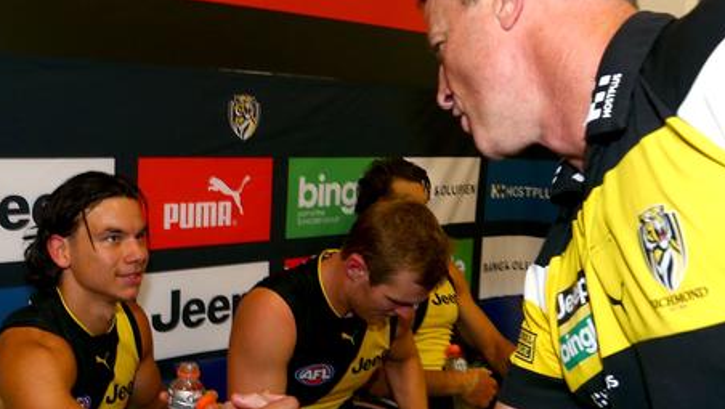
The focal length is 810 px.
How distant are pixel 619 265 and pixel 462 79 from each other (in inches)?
14.5

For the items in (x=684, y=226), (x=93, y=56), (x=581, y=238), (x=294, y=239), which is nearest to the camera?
(x=684, y=226)

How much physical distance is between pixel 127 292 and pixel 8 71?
0.72 m

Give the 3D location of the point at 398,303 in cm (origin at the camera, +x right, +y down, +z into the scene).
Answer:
(11, 29, 234)

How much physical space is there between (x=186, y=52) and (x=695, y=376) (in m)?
2.36

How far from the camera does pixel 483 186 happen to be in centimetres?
375

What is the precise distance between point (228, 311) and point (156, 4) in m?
1.08

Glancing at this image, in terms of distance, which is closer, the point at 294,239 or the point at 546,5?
the point at 546,5

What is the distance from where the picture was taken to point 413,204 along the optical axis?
2.35m

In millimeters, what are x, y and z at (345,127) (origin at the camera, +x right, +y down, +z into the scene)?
(-64, -300, 3161)

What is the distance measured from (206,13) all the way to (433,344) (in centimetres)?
153

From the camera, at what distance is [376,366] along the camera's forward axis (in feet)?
8.87

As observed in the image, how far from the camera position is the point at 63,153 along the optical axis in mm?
2454

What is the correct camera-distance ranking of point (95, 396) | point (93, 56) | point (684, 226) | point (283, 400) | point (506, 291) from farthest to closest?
point (506, 291), point (93, 56), point (95, 396), point (283, 400), point (684, 226)

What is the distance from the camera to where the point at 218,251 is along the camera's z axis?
2849 mm

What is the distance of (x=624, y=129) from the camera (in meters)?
0.79

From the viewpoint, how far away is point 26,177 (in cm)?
239

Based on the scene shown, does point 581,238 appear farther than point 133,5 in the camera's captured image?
No

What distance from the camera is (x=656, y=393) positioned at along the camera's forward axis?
2.43 ft

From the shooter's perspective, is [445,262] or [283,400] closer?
[283,400]

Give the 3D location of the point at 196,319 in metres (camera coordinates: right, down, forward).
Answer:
(-0.57, 0.40, 2.82)

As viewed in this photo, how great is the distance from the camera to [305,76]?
307cm

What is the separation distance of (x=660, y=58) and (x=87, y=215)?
175cm
